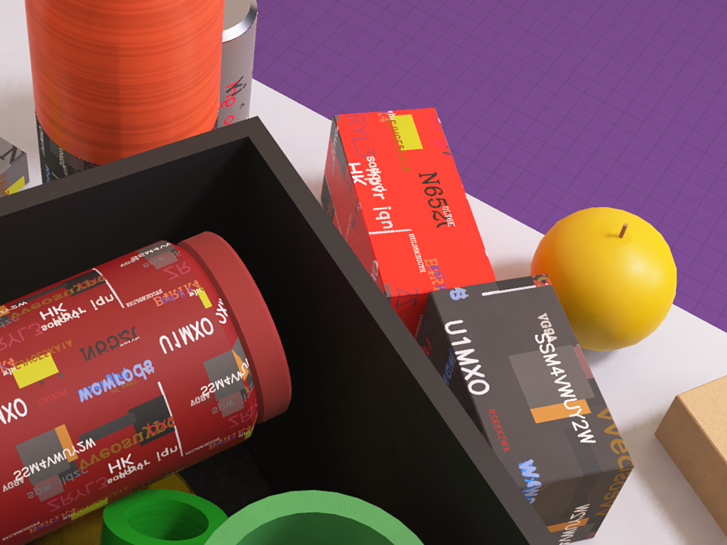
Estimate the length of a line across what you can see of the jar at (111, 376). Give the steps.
True size ≈ 8.4 cm
Opposite edges: (66, 279), (159, 481)
Apparent size = √((159 - 66)² + (481 - 279)²) = 222 px
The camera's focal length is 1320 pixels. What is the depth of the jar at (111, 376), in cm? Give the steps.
Distance = focal length × true size / apparent size = 1320 × 8.4 / 222 = 49.9 cm
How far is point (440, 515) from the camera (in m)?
0.505
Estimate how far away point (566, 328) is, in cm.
68.6
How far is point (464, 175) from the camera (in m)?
1.875
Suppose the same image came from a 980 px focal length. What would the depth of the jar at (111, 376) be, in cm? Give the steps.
Distance = focal length × true size / apparent size = 980 × 8.4 / 222 = 37.1 cm
